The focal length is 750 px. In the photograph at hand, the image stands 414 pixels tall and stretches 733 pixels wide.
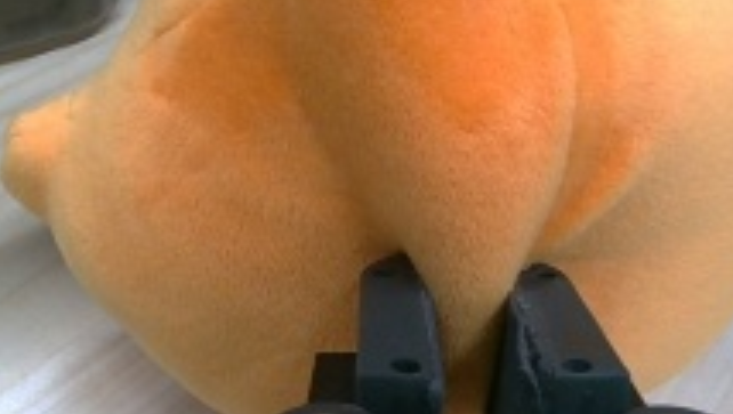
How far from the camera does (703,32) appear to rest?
0.126 m

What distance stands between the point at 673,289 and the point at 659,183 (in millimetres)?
20

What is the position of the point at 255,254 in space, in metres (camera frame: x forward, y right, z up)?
(0.107, -0.016, -0.007)

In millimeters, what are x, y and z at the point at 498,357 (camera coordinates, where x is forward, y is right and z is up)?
(100, 18, -21)

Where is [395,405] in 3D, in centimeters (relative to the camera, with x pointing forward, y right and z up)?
(7.7, 0.3, -2.1)

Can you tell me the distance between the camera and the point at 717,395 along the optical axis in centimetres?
19.4

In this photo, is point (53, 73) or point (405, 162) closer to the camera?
point (405, 162)

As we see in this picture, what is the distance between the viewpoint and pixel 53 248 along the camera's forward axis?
18.2cm

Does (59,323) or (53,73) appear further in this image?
(53,73)

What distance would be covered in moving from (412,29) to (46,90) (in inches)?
6.18

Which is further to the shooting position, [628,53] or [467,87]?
[628,53]

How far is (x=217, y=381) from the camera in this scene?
121mm

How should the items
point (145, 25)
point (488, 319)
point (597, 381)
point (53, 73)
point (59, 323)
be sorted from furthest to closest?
point (53, 73) > point (59, 323) > point (145, 25) > point (488, 319) > point (597, 381)

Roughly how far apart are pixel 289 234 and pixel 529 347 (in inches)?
1.49

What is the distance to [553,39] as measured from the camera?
0.318 ft

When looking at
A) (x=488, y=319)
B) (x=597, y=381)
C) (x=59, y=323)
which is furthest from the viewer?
(x=59, y=323)

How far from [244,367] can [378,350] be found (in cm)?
4.2

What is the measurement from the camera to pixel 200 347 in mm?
118

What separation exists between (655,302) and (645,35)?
0.145 ft

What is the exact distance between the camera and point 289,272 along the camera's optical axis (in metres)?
0.107

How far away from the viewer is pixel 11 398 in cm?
15.6

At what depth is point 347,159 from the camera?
9.9cm

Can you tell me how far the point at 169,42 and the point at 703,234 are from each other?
0.088 meters
